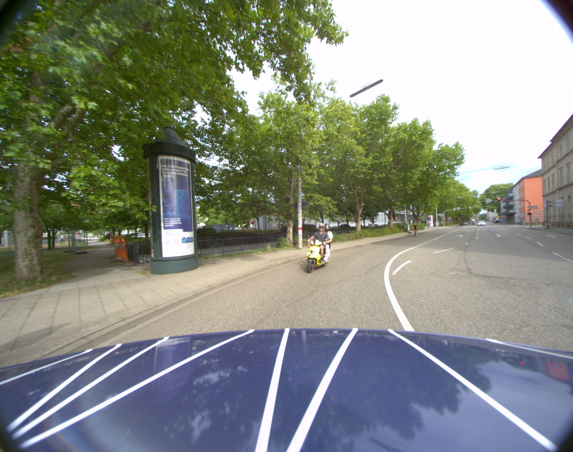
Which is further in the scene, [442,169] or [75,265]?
[442,169]

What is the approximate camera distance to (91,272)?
857 centimetres

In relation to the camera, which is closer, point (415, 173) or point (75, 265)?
point (75, 265)

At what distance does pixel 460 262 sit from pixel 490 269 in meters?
1.23

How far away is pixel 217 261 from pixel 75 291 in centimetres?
505

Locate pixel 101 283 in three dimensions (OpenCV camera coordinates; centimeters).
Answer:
(-600, 177, 649)

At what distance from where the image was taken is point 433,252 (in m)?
11.6

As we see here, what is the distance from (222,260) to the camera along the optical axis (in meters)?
10.2

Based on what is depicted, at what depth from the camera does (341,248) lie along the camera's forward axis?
47.0 ft

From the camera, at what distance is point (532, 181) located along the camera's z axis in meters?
51.0

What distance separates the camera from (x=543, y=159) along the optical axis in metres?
37.9

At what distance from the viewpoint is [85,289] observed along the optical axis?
224 inches

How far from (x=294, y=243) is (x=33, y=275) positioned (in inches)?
465

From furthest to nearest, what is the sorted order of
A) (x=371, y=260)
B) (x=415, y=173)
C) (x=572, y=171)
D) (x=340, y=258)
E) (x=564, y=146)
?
1. (x=564, y=146)
2. (x=572, y=171)
3. (x=415, y=173)
4. (x=340, y=258)
5. (x=371, y=260)

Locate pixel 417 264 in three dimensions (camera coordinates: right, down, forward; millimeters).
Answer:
(5496, 1519, 8496)

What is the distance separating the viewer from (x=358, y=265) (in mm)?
8685

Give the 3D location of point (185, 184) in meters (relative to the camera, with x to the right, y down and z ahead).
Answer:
(-3.60, -1.56, 7.10)

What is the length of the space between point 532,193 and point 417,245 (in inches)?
2498

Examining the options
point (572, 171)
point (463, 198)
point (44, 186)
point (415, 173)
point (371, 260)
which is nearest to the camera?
point (44, 186)

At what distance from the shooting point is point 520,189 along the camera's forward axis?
182 feet

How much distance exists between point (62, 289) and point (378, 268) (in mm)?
10360

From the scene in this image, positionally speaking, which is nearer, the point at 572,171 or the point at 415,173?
the point at 415,173

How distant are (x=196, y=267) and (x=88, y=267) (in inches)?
275
